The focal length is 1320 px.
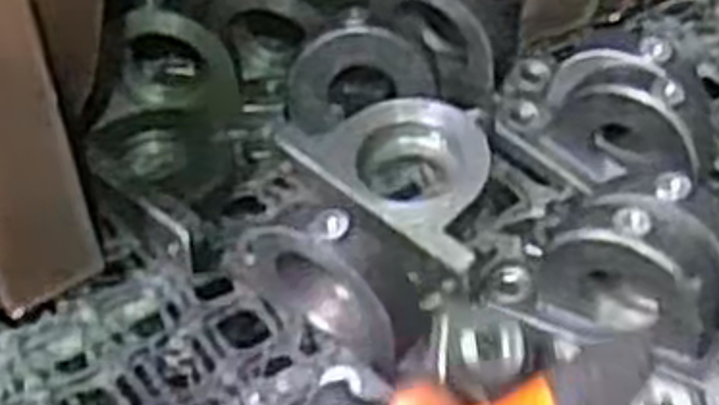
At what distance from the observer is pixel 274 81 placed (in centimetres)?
85.1

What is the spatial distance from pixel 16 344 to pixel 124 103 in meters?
0.182

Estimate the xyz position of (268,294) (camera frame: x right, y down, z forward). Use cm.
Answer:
(-5.1, 5.1, 74.8)

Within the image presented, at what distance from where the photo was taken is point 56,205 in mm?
680

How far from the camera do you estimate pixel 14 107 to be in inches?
24.48

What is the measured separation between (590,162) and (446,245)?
11.1 cm

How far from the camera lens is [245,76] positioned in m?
0.849

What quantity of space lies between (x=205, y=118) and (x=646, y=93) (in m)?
0.277

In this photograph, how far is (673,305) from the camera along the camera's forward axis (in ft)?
2.184

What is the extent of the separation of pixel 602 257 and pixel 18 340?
31.8cm

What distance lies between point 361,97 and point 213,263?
0.534ft

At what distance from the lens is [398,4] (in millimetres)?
839

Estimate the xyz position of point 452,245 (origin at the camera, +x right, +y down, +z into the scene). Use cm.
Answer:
(5.1, 2.4, 73.0)

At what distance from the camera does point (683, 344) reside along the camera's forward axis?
69.7 cm

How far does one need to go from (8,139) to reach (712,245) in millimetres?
356

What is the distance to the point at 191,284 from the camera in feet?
2.499

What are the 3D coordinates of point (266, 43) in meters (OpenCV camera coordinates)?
(-0.062, -0.107, 0.880)

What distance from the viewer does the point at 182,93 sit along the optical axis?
2.776ft
